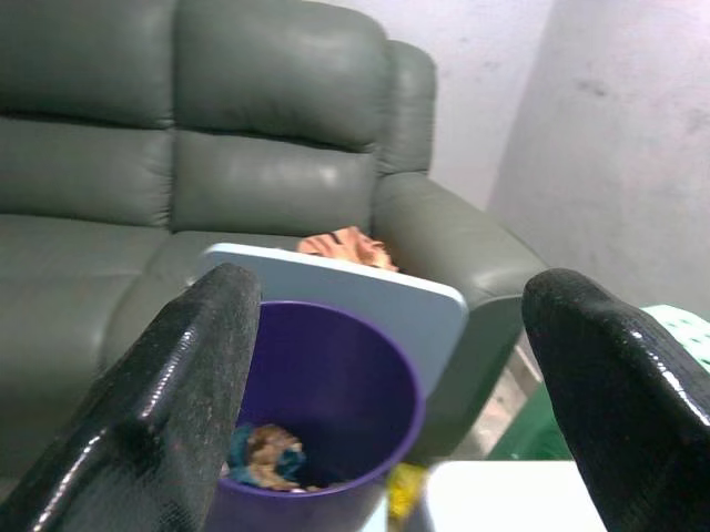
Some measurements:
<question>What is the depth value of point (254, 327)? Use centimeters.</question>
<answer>From the viewpoint of this photo, point (254, 327) is 10.1 cm away.</answer>
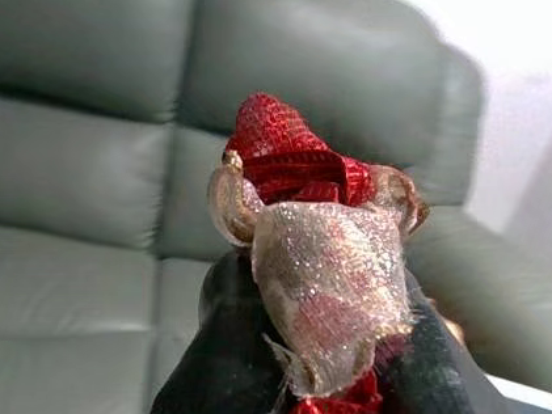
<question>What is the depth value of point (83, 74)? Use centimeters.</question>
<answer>From the viewpoint of this photo, point (83, 74) is 91.7 cm away.</answer>
